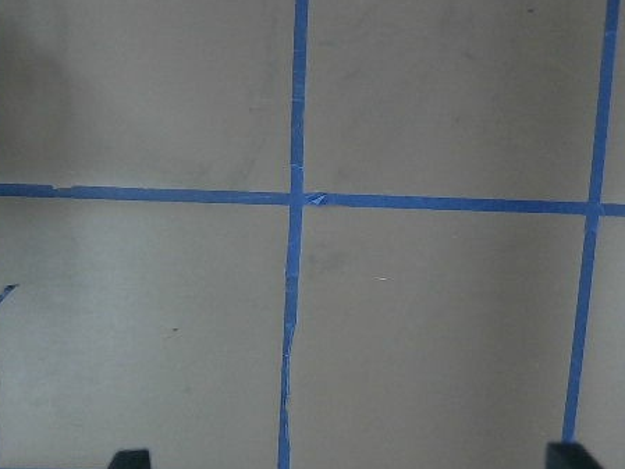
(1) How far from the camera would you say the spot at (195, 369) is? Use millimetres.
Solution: ~528 millimetres
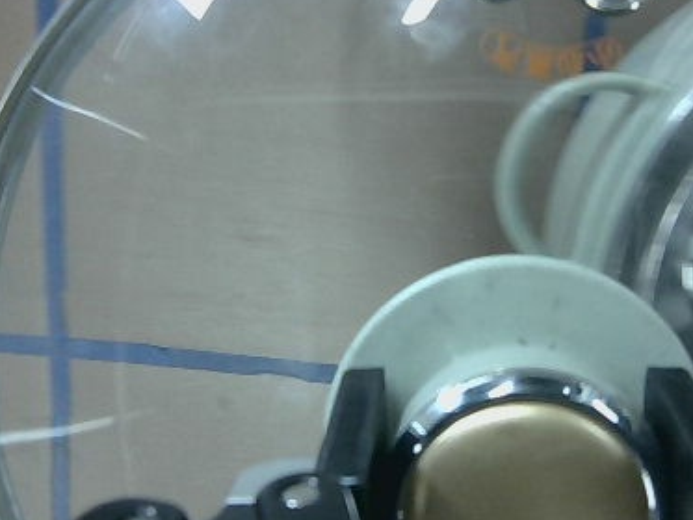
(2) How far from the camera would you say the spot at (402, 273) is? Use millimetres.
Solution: ~412 millimetres
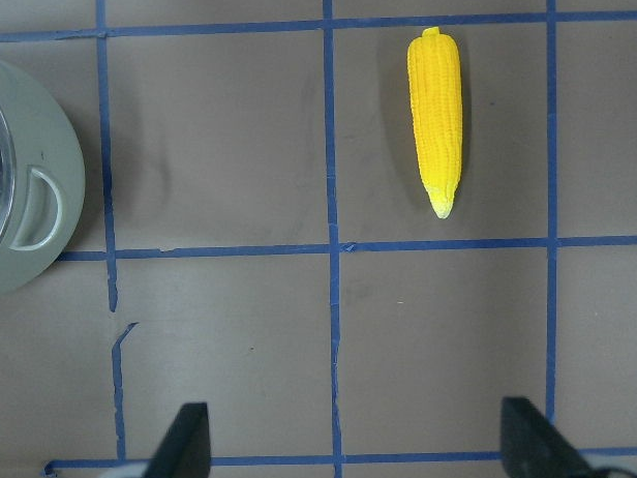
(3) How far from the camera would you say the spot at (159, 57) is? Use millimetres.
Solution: ~510 millimetres
